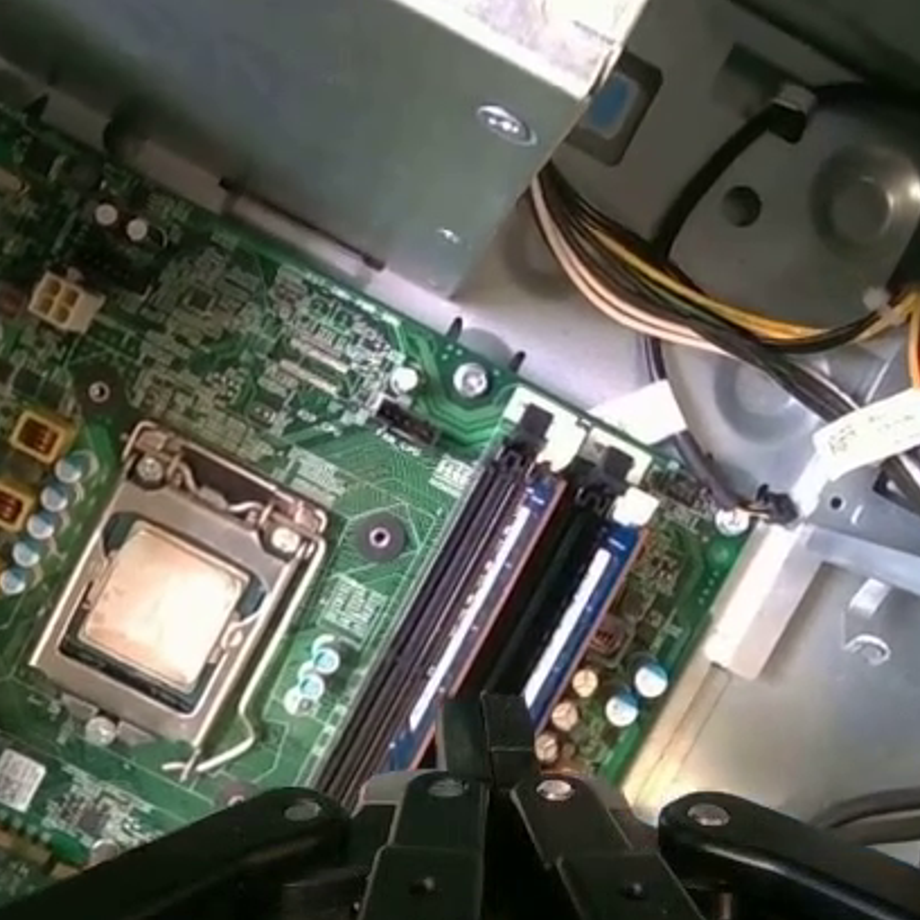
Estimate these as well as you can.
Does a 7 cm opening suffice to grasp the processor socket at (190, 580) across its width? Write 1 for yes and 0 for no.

1

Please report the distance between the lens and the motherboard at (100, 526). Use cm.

20.8

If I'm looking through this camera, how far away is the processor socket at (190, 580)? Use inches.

8.2

